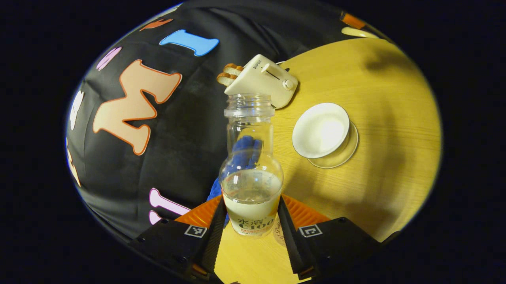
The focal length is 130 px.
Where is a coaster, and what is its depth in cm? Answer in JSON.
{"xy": [338, 157], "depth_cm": 15.9}
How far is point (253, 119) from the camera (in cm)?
8.7
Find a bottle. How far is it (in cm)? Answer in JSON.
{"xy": [250, 176], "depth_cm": 9.5}
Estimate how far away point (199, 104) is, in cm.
43.8
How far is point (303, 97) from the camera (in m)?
0.315
